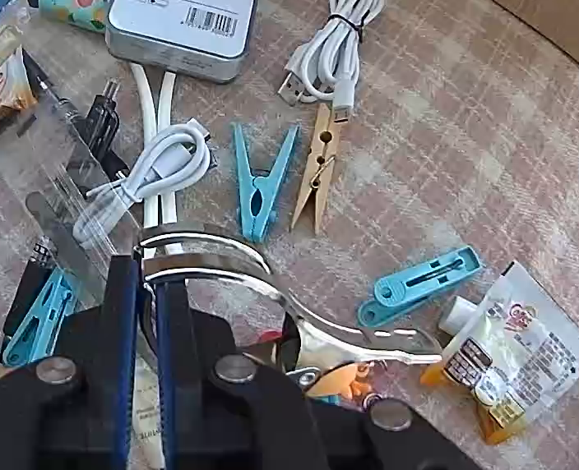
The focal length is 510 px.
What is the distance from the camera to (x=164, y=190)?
0.20 meters

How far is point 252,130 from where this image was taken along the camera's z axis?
234 mm

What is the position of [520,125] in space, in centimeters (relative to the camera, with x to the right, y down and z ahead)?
(11.7, -4.7, 23.0)

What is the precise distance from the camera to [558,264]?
0.21 meters

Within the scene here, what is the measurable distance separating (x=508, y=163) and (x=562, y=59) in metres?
0.07

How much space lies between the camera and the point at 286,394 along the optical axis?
81 millimetres

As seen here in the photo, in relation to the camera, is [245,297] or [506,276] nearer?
[506,276]

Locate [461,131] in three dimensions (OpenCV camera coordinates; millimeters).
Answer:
(84, -45, 231)

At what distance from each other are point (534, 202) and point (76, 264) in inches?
8.34

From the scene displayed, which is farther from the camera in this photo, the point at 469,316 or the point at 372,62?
the point at 372,62

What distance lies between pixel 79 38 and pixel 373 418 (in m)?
0.26

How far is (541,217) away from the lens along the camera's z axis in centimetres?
21.9

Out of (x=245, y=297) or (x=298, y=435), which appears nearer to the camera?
(x=298, y=435)

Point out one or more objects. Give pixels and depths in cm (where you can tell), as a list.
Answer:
- metal hole punch (325,332)
- grey tin (186,2): 21.4 cm

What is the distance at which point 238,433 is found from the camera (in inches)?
3.03

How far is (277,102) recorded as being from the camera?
0.24 meters

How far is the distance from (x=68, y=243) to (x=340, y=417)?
170mm

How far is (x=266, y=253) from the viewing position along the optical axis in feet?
0.72
